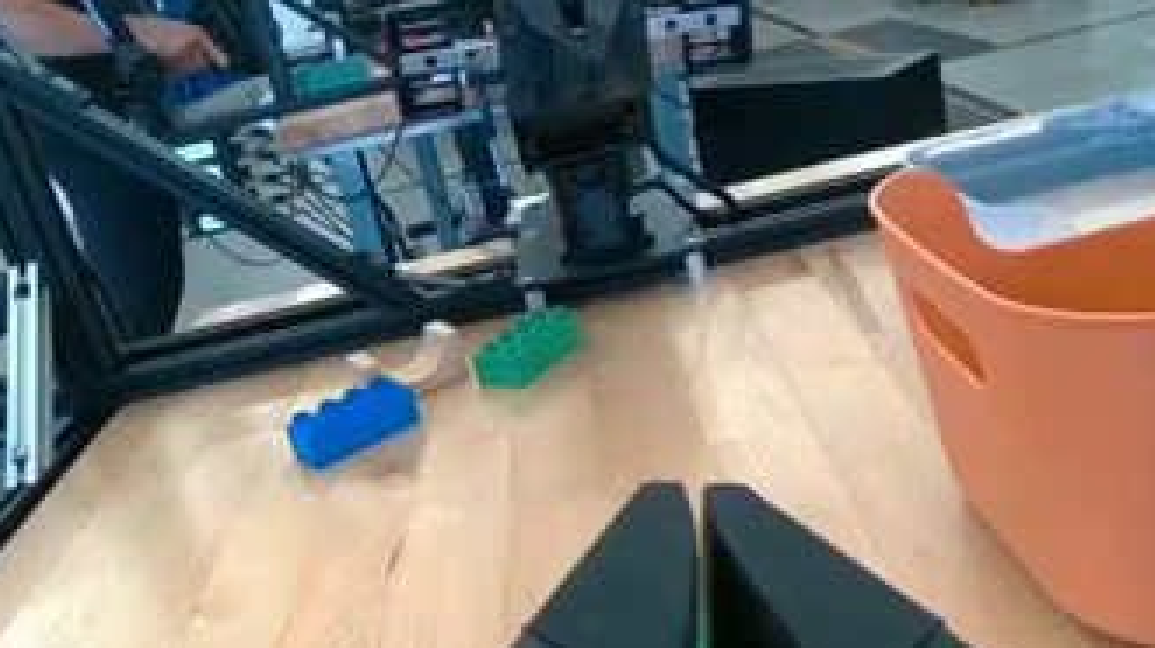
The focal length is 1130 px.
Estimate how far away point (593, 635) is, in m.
0.07
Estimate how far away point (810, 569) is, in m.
0.08
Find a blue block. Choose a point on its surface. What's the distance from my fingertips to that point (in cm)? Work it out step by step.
Where the fingertips would meet: pixel (709, 530), depth ≈ 10.9 cm
Blue block: pixel (362, 418), depth ≈ 59.6 cm
Ahead = object depth − fingertip depth = 59.6 − 10.9 = 48.7 cm
Right of the fingertips ≈ -13.6 cm
Down from the fingertips ≈ 2.4 cm
Straight-line distance = √(ahead² + right² + down²) = √(48.7² + (-13.6)² + 2.4²) = 50.6 cm
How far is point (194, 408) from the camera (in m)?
0.72
